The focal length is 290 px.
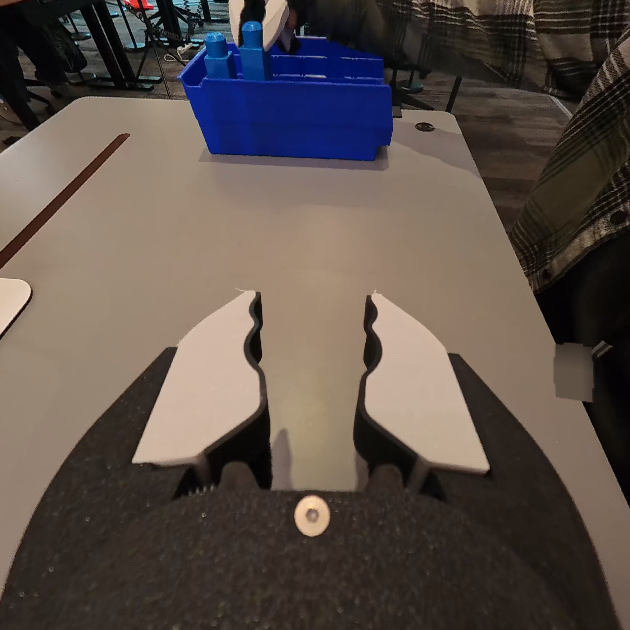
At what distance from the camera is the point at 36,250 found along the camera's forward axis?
0.340 meters

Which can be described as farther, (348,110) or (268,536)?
(348,110)

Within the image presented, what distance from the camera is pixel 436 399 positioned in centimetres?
7.6

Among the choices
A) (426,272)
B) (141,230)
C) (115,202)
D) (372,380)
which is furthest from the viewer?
(115,202)

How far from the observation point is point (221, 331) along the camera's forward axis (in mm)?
98

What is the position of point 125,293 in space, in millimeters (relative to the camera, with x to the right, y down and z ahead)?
(-197, -22, 302)

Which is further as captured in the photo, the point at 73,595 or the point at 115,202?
the point at 115,202

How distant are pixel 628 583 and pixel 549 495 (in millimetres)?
225

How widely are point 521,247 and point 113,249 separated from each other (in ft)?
1.834

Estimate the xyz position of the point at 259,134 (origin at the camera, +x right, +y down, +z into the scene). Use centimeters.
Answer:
(-8.3, -27.0, 43.5)

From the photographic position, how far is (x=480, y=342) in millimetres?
271

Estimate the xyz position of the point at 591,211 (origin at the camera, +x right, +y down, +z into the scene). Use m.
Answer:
(0.319, -0.119, 0.333)

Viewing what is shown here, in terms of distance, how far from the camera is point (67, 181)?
0.423 meters

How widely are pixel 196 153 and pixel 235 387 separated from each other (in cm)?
51.2

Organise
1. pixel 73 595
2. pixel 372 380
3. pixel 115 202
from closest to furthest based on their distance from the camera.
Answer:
pixel 73 595
pixel 372 380
pixel 115 202

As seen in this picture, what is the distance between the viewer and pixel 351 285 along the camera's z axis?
31.1 cm

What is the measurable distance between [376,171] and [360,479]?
41.7cm

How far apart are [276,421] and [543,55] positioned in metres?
0.548

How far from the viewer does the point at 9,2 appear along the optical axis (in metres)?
1.363

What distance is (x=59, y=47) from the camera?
232.8 centimetres

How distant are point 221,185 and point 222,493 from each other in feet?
1.452

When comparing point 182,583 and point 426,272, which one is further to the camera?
point 426,272

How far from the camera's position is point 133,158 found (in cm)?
46.3
